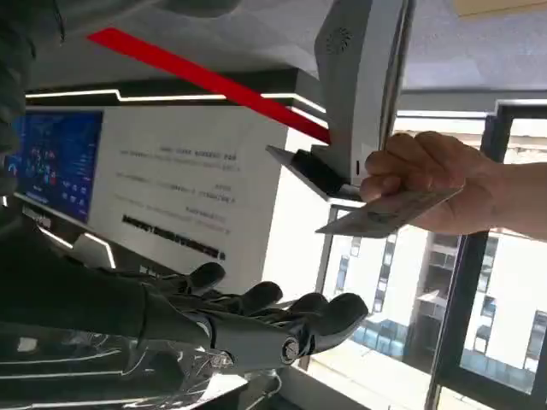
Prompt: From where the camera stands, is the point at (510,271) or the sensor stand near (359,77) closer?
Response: Pretty sure it's the sensor stand near (359,77).

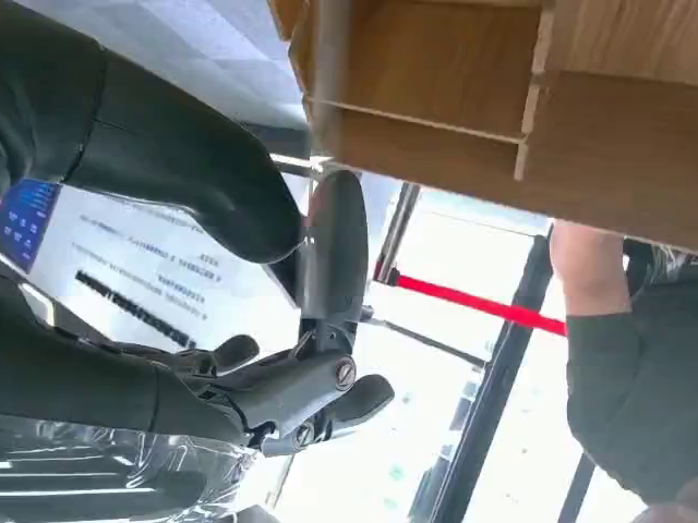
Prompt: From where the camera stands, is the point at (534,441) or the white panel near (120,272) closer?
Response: Pretty sure it's the point at (534,441).

